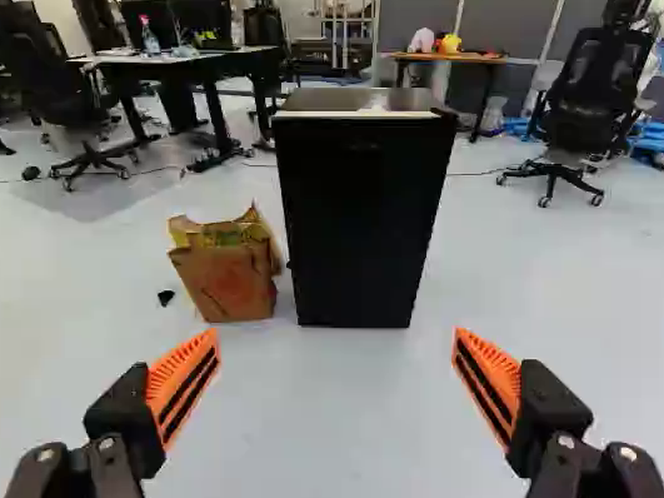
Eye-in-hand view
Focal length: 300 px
Give the 3D distance separating pixel 404,368 and pixel 268,195. In metres, please.
approx 1.52 m
How much distance lies between pixel 353,476 and pixel 617,197, point to point? In metres, please.
My estimate is 2.55 m.
Tell me how far into the scene pixel 457,259 sits, measured from the camera. In metres, please.
Approximately 1.54 m.
At what distance from the camera does pixel 404,368 appear? In metres, please.
Close to 1.04 m.
